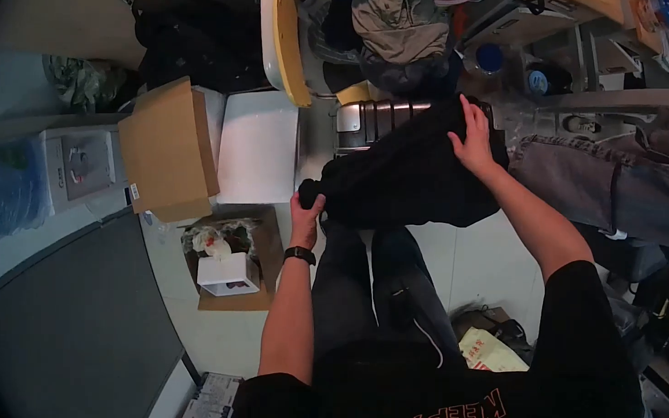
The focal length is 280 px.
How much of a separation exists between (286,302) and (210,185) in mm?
492

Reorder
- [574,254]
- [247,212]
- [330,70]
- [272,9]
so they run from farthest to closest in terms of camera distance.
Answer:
[247,212] → [330,70] → [272,9] → [574,254]

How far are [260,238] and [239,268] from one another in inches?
5.88

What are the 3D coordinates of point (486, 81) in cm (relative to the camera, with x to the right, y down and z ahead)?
(62.7, -54.6, 96.9)

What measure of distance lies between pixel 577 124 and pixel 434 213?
121.9 cm

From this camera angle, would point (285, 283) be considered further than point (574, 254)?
Yes

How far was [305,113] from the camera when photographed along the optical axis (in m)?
1.230

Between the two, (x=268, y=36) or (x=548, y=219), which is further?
(x=268, y=36)

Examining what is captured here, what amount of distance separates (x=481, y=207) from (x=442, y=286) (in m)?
0.902

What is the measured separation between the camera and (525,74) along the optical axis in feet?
3.125

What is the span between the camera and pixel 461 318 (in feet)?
4.619

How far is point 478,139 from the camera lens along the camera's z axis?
500mm

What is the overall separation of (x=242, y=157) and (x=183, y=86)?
34.2 cm

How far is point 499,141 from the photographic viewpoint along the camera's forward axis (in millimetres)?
557

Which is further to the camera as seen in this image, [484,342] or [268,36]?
[484,342]

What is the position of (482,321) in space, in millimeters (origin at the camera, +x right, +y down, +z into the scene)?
(795, 644, 1312)

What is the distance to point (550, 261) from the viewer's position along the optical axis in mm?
292

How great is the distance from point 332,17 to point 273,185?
57.4 cm

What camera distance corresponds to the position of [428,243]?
1390 mm

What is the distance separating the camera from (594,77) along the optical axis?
635mm

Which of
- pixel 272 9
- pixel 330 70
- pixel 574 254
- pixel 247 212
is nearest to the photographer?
pixel 574 254

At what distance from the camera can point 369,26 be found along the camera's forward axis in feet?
1.830

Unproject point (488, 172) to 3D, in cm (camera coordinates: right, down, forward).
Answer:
(27.7, -6.6, 45.0)
